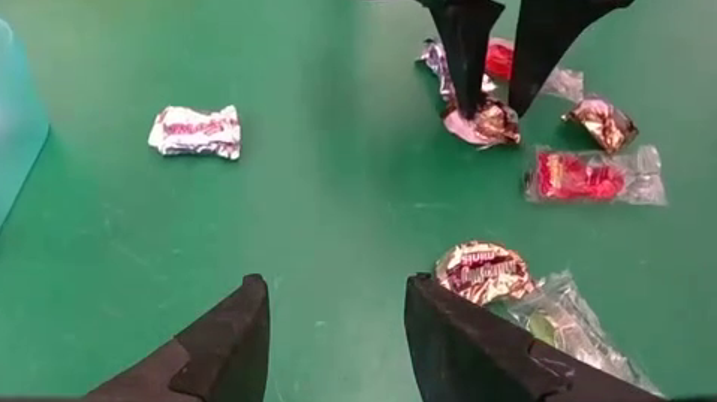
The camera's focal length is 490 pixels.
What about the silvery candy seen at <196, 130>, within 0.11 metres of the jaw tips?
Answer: No.
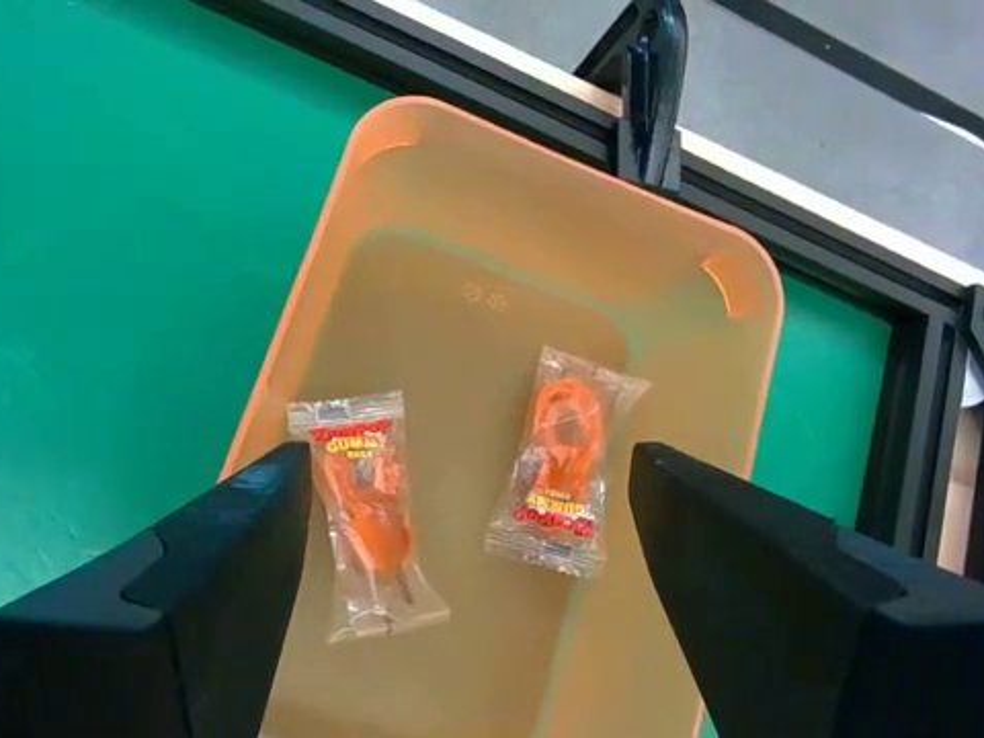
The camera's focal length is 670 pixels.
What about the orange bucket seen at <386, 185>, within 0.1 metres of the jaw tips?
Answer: No.
